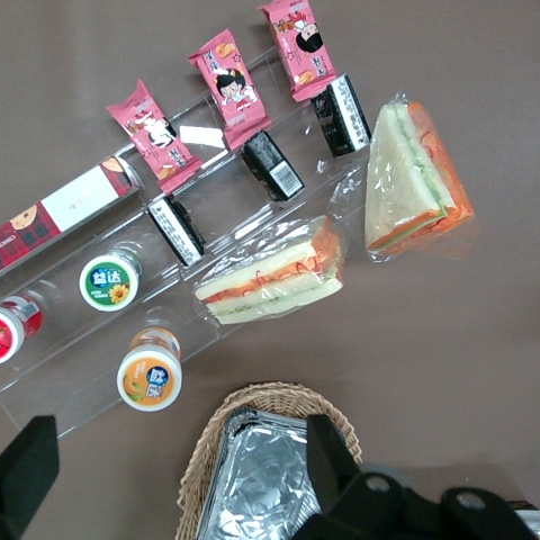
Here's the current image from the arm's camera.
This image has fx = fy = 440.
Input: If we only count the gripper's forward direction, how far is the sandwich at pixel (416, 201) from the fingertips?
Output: 20.6 centimetres along the approach axis.
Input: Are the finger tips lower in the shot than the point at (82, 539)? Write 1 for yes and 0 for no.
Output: 0.
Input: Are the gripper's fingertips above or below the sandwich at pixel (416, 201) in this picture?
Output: In the picture, the gripper's fingertips are below the sandwich at pixel (416, 201).
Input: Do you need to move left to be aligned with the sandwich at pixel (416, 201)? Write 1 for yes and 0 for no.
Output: 0
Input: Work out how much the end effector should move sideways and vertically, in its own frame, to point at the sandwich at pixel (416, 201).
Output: It's 17.3 centimetres to the right and 8.3 centimetres up in the gripper's frame.
